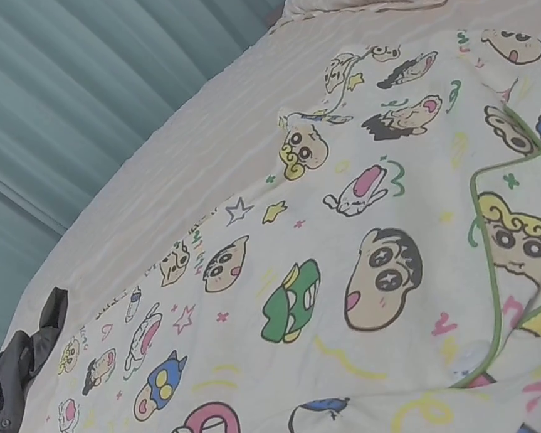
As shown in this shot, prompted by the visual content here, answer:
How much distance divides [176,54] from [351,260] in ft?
4.99

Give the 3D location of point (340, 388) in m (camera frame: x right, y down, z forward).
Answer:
(0.028, 0.066, 0.113)

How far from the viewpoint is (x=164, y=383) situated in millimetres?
196

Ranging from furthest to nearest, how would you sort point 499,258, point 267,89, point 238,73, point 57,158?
point 57,158
point 238,73
point 267,89
point 499,258

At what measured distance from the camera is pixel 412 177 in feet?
0.56

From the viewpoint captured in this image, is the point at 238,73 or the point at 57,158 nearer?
the point at 238,73

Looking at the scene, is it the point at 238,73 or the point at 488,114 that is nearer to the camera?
the point at 488,114

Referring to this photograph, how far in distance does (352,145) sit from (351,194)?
0.174 feet

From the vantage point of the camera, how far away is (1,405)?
14.55 inches

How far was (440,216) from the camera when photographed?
0.14m

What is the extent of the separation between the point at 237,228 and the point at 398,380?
184 mm

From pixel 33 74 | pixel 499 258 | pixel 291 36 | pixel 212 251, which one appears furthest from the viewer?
pixel 33 74

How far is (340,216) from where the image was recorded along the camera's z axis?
0.622 feet

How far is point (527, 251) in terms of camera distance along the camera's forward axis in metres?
0.10

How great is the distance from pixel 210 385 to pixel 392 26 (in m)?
0.46

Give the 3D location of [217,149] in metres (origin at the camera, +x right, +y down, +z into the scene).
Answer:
(-0.075, -0.097, 0.473)

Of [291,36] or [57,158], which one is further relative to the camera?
[57,158]

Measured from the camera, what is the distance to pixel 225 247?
0.26m

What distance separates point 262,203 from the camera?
264 millimetres

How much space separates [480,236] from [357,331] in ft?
0.21

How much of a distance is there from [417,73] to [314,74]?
0.688ft

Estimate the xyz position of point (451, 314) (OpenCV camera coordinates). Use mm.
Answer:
(69, 34, 109)

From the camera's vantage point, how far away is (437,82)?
0.21 meters
